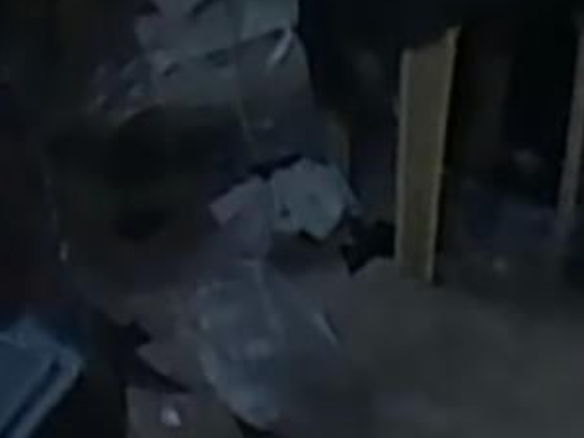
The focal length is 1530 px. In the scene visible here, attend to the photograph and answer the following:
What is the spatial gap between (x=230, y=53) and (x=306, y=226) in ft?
0.89

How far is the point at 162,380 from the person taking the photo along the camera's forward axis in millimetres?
1812

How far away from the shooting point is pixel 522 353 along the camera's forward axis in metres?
1.85

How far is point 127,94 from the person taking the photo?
211.8 centimetres

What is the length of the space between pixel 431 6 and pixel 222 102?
0.41 meters

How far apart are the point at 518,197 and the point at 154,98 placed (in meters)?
0.51

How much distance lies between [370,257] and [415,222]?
0.17m

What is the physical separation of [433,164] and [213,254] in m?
0.29

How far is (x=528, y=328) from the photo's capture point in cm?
189.3

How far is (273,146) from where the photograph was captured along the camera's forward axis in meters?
2.20

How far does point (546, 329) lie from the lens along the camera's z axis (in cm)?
189.4

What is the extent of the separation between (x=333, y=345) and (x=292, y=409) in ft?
0.34

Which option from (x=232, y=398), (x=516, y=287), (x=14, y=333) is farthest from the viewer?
(x=516, y=287)

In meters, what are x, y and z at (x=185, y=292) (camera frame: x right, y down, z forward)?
(-0.131, 0.091, 1.892)

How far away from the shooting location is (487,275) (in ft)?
6.59

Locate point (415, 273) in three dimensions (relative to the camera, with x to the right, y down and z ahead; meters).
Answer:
(0.157, 0.069, 1.979)

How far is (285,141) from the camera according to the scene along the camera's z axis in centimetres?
215.9

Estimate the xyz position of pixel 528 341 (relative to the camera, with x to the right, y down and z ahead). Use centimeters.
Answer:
(28.2, 14.6, 187.2)

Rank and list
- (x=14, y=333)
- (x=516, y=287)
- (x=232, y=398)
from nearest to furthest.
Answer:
(x=14, y=333) → (x=232, y=398) → (x=516, y=287)

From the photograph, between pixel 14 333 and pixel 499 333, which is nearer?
pixel 14 333

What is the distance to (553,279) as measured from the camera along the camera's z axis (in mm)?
1986

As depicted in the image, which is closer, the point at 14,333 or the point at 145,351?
the point at 14,333
